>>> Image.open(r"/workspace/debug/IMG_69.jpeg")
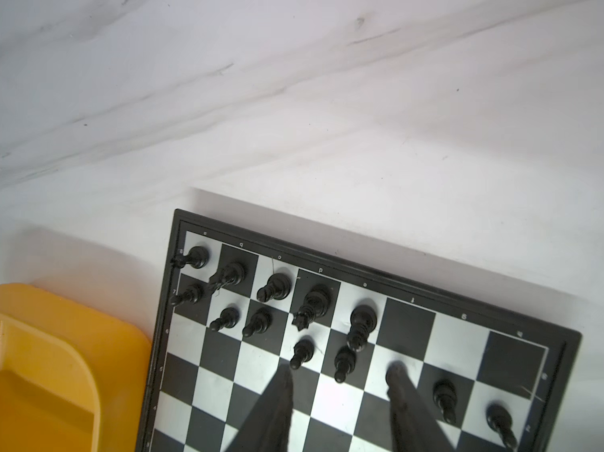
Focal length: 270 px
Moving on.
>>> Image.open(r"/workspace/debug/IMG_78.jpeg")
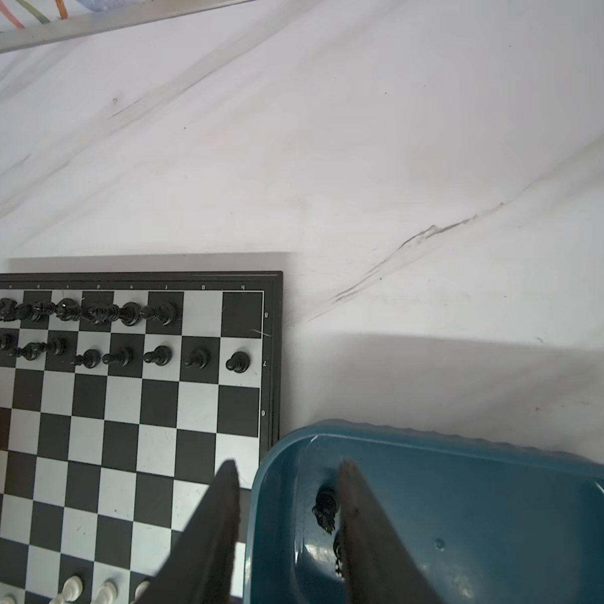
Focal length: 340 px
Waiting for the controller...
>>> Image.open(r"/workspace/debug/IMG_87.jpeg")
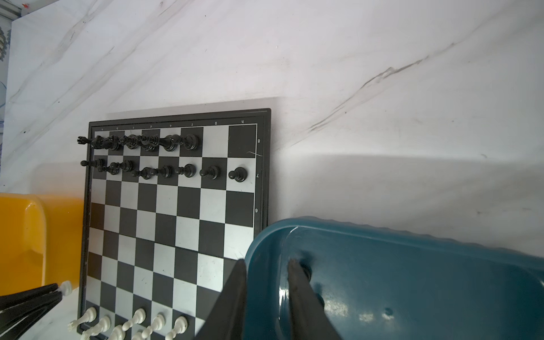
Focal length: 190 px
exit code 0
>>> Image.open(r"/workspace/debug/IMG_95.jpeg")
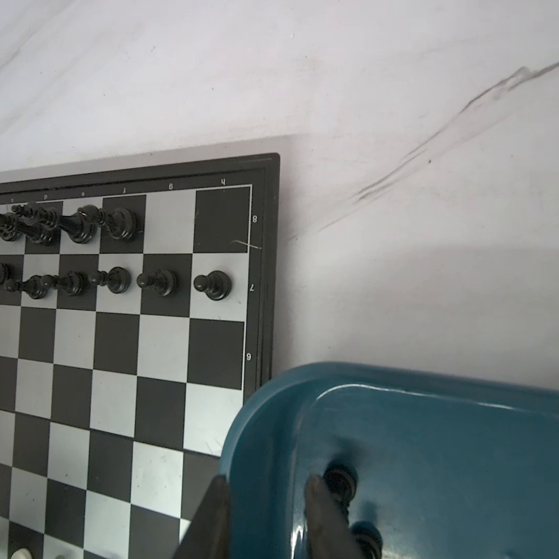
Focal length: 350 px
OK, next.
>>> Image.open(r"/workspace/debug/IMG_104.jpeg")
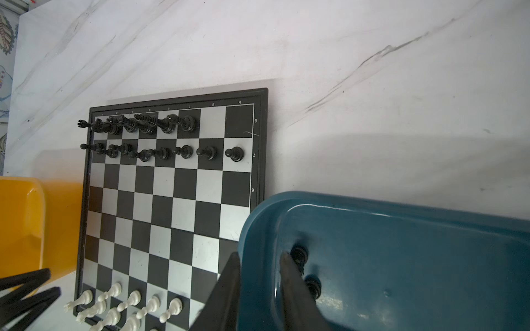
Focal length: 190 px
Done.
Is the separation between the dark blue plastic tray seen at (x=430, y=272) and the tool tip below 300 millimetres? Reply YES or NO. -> YES
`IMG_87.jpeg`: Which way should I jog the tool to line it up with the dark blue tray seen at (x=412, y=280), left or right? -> right
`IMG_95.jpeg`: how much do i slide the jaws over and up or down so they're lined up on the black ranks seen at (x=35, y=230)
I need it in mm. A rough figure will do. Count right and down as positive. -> -155, -15
